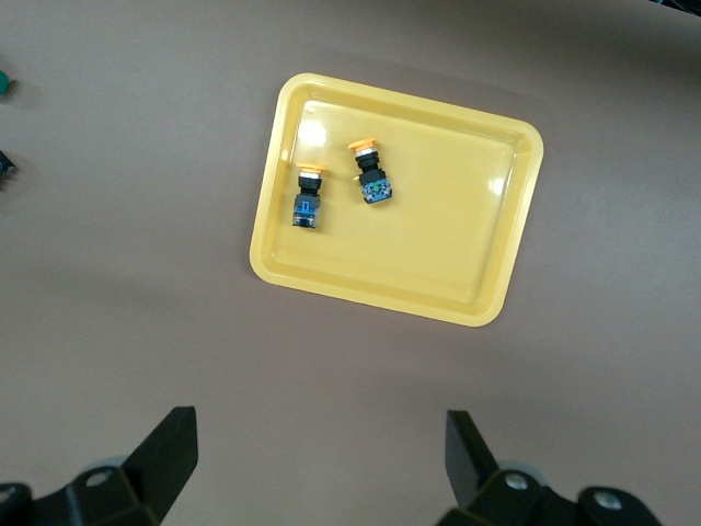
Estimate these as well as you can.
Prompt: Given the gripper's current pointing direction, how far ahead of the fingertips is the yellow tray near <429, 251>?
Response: Roughly 407 millimetres

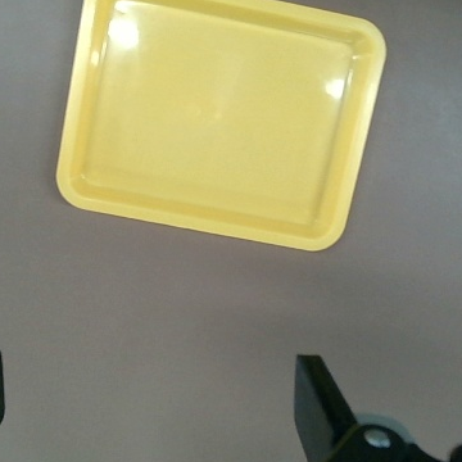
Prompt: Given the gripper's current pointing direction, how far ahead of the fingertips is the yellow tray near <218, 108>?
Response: Roughly 425 millimetres

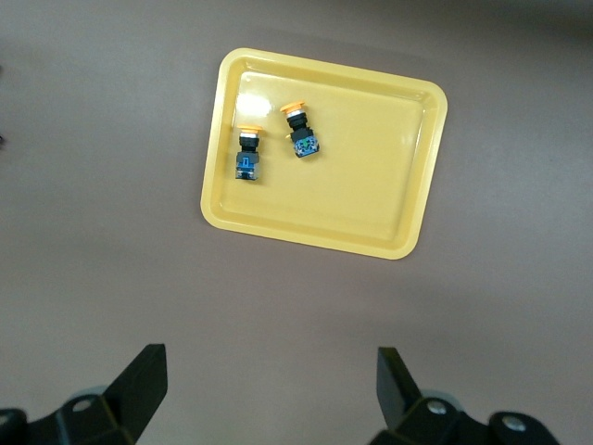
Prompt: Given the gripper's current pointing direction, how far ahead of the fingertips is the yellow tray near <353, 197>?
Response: Roughly 407 millimetres

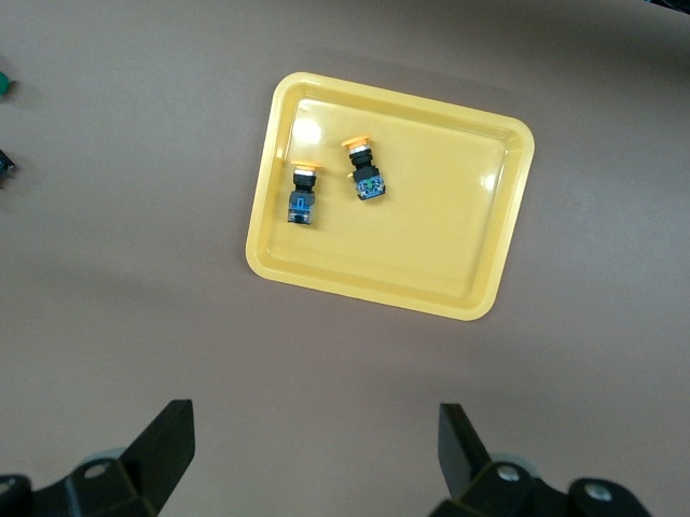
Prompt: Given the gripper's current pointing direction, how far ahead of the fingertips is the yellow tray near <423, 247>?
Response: Roughly 407 millimetres

